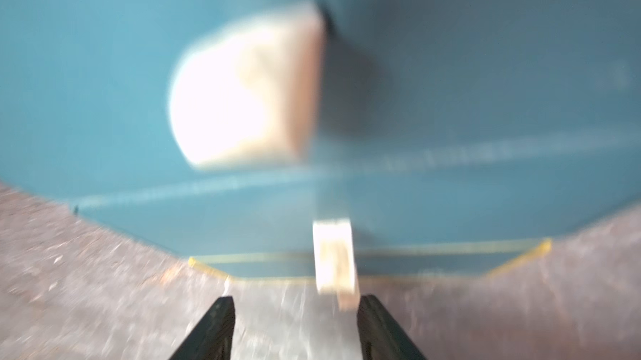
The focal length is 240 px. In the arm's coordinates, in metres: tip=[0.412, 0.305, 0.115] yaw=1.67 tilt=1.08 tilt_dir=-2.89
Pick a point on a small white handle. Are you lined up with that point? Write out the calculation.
Small white handle: pixel (337, 261)
Going straight down, the gripper lands at: (332, 329)
Offset right in the picture ≈ 0.020 m
Offset up in the picture ≈ 0.012 m
Picture right, in the arm's axes = (cos(yaw), sin(yaw)) = (cos(1.67), sin(1.67)) = (-0.099, 0.995)
Picture up, in the arm's axes = (-sin(yaw), cos(yaw)) = (-0.995, -0.099)
Move = offset right · picture right + offset up · picture up = 0.020 · (-0.099, 0.995) + 0.012 · (-0.995, -0.099) = (-0.014, 0.019) m
Goal = tip + move = (0.412, 0.305) + (-0.014, 0.019) = (0.398, 0.324) m
Length of the move = √((-0.014)² + 0.019²) = 0.024 m
Lined up (within 0.02 m)? 0.024 ≥ 0.02, so no
